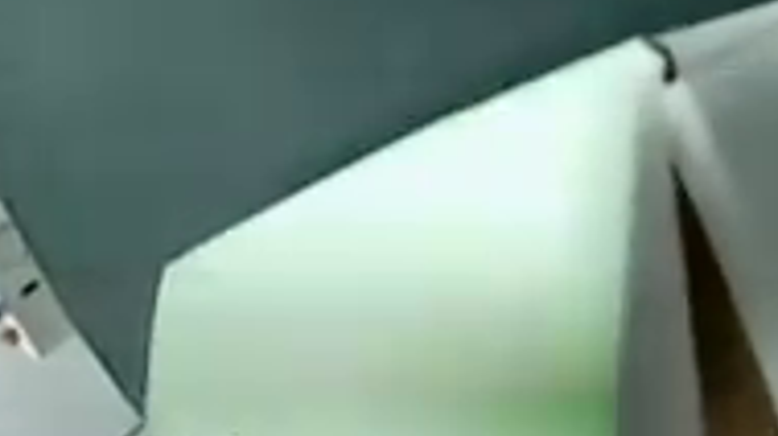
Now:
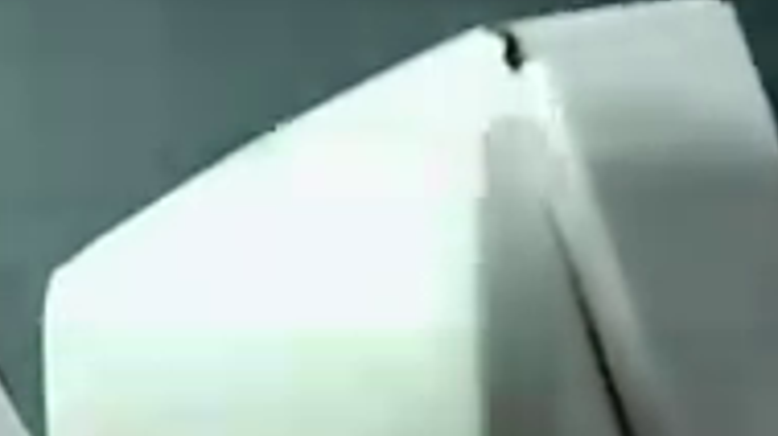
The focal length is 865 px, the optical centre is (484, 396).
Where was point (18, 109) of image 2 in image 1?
[99, 102]
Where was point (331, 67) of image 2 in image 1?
[424, 50]
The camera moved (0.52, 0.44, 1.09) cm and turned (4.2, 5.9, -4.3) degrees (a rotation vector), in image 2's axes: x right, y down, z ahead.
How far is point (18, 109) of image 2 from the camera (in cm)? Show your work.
Match in image 1: (99, 102)
Lens distortion: too large to triangulate
Estimated depth ≈ 30.7 cm
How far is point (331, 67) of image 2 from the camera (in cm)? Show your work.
Match in image 1: (424, 50)
Lens distortion: too large to triangulate
Estimated depth ≈ 16.0 cm
